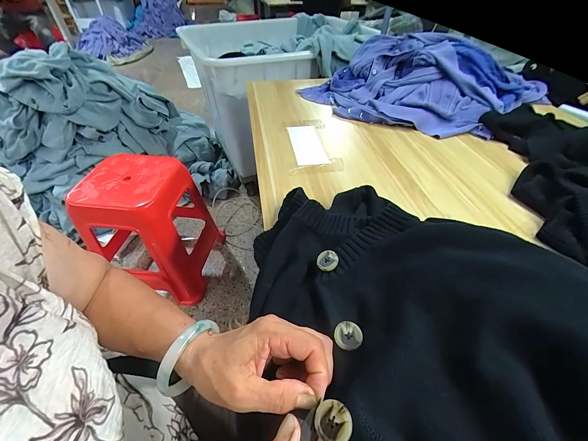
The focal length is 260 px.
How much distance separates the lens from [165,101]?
62.30 inches

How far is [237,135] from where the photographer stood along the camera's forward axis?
122.8cm

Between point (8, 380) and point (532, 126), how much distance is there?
1074mm

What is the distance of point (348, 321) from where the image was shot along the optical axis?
25.9 cm

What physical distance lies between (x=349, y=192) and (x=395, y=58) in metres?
0.706

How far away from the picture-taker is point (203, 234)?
1321 millimetres

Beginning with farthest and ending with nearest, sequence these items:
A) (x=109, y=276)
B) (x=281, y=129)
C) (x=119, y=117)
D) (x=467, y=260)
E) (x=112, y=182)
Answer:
(x=119, y=117) → (x=112, y=182) → (x=281, y=129) → (x=109, y=276) → (x=467, y=260)

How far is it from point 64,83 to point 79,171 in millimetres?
406

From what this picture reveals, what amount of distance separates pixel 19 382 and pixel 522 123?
1051 millimetres

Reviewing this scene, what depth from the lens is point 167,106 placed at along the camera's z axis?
5.217ft

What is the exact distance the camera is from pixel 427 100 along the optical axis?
2.529 feet

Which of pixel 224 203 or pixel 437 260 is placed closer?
pixel 437 260

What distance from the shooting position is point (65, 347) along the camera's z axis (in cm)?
20.6

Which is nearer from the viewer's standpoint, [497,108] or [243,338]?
[243,338]

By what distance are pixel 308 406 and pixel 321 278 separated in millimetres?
132

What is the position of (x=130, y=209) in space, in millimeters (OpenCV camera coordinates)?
(-528, -34, 850)

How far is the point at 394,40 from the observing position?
92.4cm

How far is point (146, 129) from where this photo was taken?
146.6cm

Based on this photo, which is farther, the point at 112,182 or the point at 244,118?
the point at 244,118

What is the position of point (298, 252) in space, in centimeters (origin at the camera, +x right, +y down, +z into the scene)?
(0.7, 4.2, 34.7)

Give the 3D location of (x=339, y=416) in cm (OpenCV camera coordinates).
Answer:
(3.2, 13.6, 18.3)

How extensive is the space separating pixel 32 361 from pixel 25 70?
146.1 cm

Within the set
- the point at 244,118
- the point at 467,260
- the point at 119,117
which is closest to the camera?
the point at 467,260
